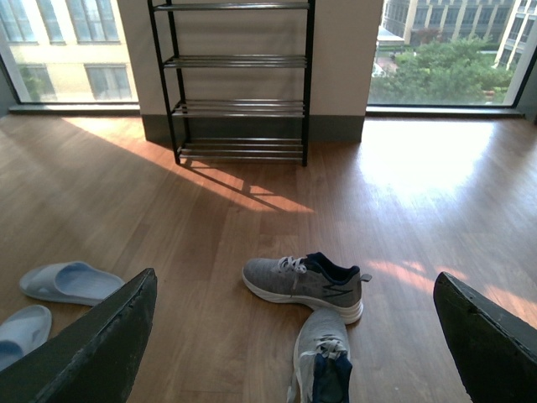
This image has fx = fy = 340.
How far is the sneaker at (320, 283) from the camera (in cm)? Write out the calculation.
True size ≈ 25.3 cm
Opposite edges: (246, 262), (361, 296)
Apparent size = √((361 - 246)² + (296 - 262)²) = 120 px
Depth = focal length × true size / apparent size = 340 × 25.3 / 120 = 71.7 cm
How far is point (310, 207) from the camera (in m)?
0.98
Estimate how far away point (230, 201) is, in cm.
101.1
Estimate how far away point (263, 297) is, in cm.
70.3
